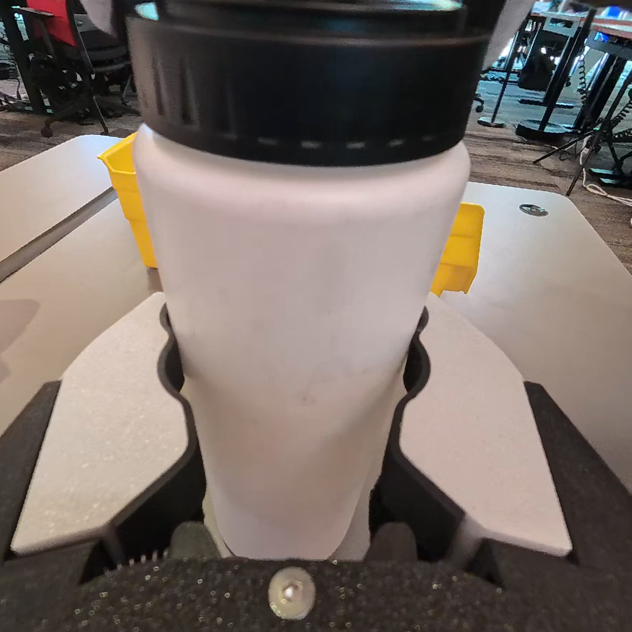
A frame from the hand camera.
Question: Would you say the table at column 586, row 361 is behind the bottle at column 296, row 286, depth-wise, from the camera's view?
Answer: yes

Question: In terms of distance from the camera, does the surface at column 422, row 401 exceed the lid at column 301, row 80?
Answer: yes

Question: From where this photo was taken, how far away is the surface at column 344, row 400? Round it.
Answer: 0.10m

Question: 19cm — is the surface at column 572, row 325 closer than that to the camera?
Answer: no

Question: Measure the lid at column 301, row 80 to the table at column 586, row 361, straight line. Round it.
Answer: 0.34m

